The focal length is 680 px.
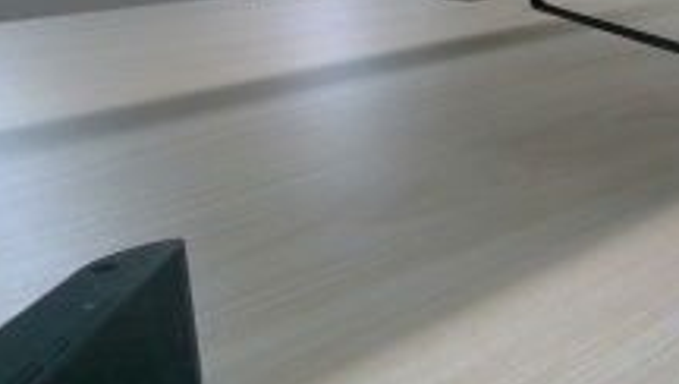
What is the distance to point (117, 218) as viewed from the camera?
0.866 ft

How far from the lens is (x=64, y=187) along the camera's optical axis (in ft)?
0.94

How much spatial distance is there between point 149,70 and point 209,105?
0.227 ft

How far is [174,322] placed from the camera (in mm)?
81

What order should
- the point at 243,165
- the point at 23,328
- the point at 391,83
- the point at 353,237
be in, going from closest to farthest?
the point at 23,328 < the point at 353,237 < the point at 243,165 < the point at 391,83

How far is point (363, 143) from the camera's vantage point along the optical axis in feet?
1.03

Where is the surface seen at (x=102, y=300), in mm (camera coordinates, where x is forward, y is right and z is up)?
(70, -22, -10)

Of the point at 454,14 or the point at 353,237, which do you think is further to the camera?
the point at 454,14

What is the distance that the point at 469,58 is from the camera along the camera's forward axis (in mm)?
425

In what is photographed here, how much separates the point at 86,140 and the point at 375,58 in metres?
0.18

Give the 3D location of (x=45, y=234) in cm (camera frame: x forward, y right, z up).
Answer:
(25.6, -9.9, -1.5)

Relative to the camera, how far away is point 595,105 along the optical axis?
0.35 metres

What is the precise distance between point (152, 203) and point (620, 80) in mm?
269

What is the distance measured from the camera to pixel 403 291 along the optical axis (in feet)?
0.71

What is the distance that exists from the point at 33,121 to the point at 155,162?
0.266 feet

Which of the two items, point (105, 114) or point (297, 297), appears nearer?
point (297, 297)

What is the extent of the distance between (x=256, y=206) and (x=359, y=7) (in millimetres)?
311

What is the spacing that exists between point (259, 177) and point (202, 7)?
0.29 m

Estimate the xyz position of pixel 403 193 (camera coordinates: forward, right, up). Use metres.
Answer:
(0.272, 0.026, -0.001)

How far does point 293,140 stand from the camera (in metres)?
0.32

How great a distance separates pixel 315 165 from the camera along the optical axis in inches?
11.70

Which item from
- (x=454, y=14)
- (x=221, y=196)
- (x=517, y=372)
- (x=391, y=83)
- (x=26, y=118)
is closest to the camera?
(x=517, y=372)

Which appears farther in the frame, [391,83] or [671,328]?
[391,83]
